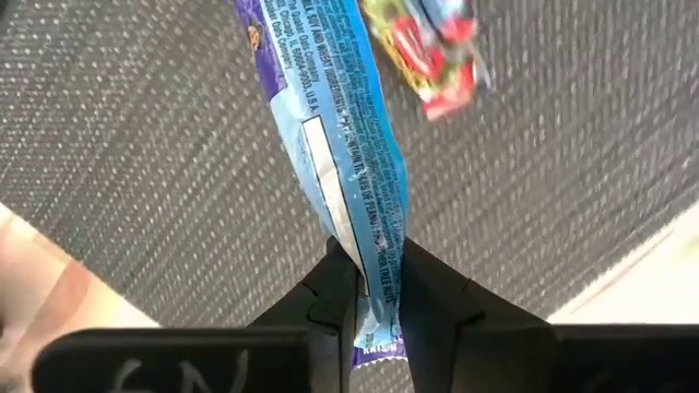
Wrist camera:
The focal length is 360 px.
Tell me how far into the scene the spot at x=665, y=152 sits, measured from the camera. [centimetres] Return JSON. Answer: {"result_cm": 18.6}
Report the depth value at the spot at x=58, y=281. [centimetres] Return JSON. Answer: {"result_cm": 24.6}
Is the spot at x=410, y=269 farther from the camera than the spot at x=429, y=202, or is it the other way around? Return JSON. Answer: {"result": "spot at x=429, y=202"}
